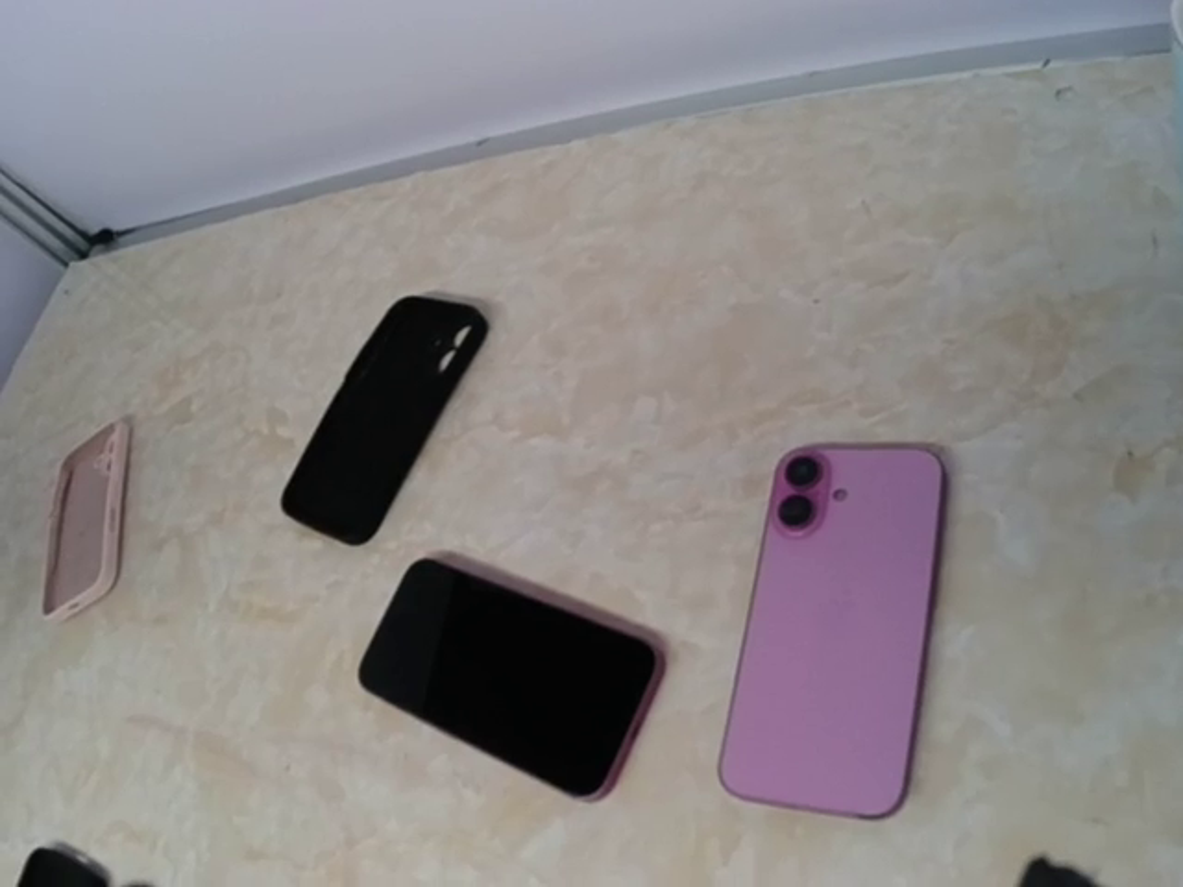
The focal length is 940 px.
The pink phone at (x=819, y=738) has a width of 70 mm.
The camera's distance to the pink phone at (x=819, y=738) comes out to 331 mm.
